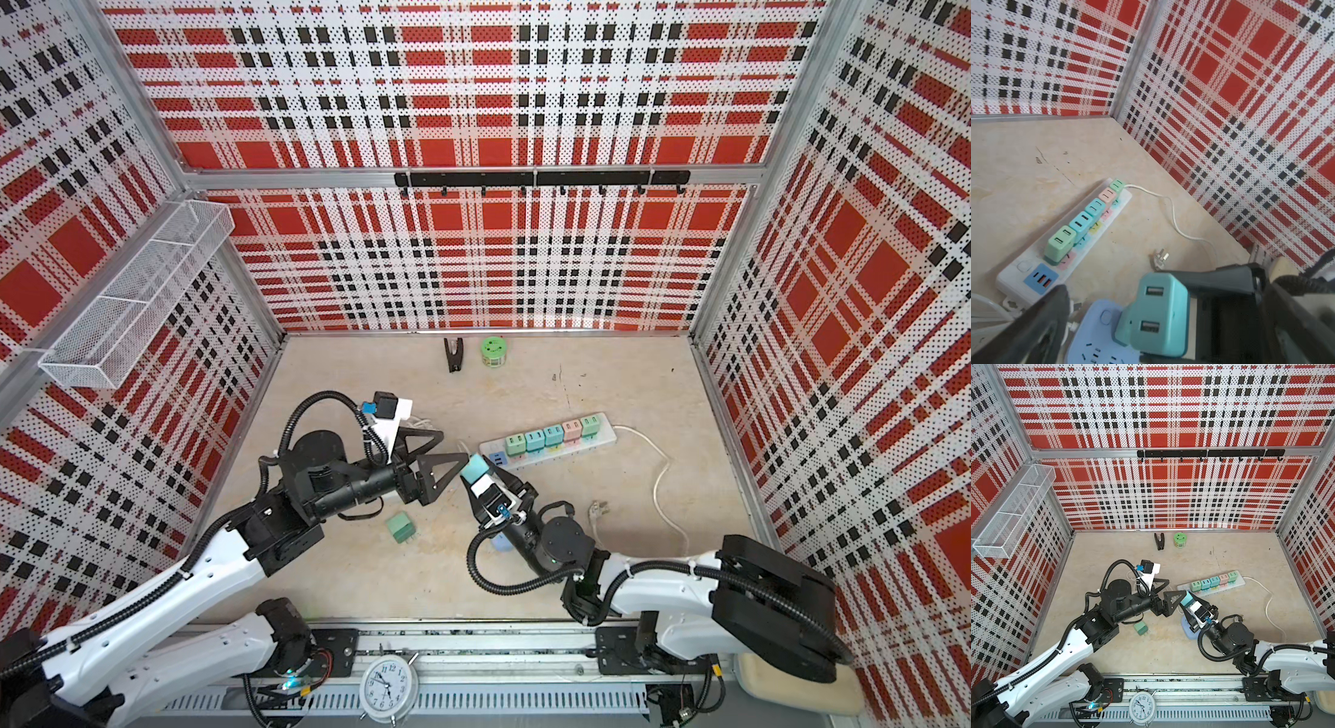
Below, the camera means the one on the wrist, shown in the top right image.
What is the two-direction offset between the gripper axis and the lavender power strip located at column 1097, row 340? Answer in a sentence.
Along its own axes, the gripper should go toward the lavender power strip located at column 1097, row 340 by 3.8 in to the left and 9.2 in down.
What forward advance puts the fingertips level with the lavender power strip located at column 1097, row 340? Answer in a sentence.
Along where the gripper points, the separation between its tips and the lavender power strip located at column 1097, row 340 is 4.1 in.
